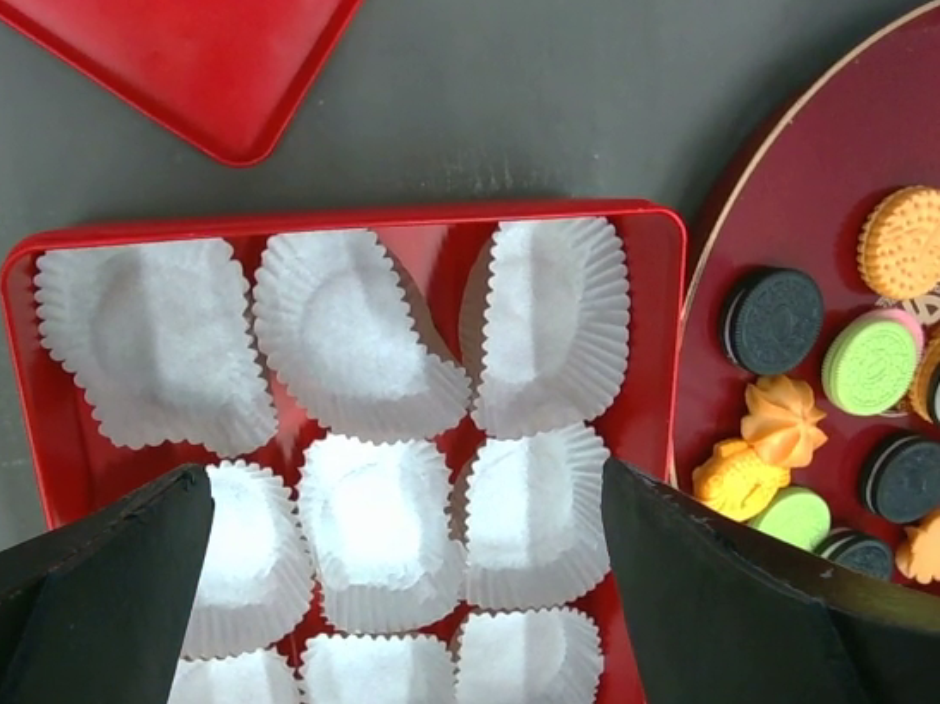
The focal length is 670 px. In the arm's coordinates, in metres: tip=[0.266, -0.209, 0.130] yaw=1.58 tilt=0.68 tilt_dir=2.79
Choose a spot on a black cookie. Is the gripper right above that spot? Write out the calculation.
Black cookie: pixel (774, 309)
Spot straight below the gripper: (328, 379)
Error right in the image ≈ 0.186 m
Error up in the image ≈ 0.019 m
Image right, in the arm's axes = (cos(yaw), sin(yaw)) = (cos(1.58), sin(1.58)) = (-0.009, 1.000)
Image up, in the arm's axes = (-sin(yaw), cos(yaw)) = (-1.000, -0.009)
Move = error right × image right + error up × image up = 0.186 × (-0.009, 1.000) + 0.019 × (-1.000, -0.009) = (-0.021, 0.186) m
Goal = tip + move = (0.266, -0.209) + (-0.021, 0.186) = (0.245, -0.023) m
Distance to move = √((-0.021)² + 0.186²) = 0.187 m
Lined up (within 0.02 m)? 0.187 ≥ 0.02, so no
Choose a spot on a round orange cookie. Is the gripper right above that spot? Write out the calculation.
Round orange cookie: pixel (899, 237)
Spot straight below the gripper: (328, 379)
Error right in the image ≈ 0.246 m
Error up in the image ≈ 0.049 m
Image right, in the arm's axes = (cos(yaw), sin(yaw)) = (cos(1.58), sin(1.58)) = (-0.009, 1.000)
Image up, in the arm's axes = (-sin(yaw), cos(yaw)) = (-1.000, -0.009)
Move = error right × image right + error up × image up = 0.246 × (-0.009, 1.000) + 0.049 × (-1.000, -0.009) = (-0.051, 0.246) m
Goal = tip + move = (0.266, -0.209) + (-0.051, 0.246) = (0.215, 0.037) m
Distance to move = √((-0.051)² + 0.246²) = 0.251 m
Lined up (within 0.02 m)? 0.251 ≥ 0.02, so no
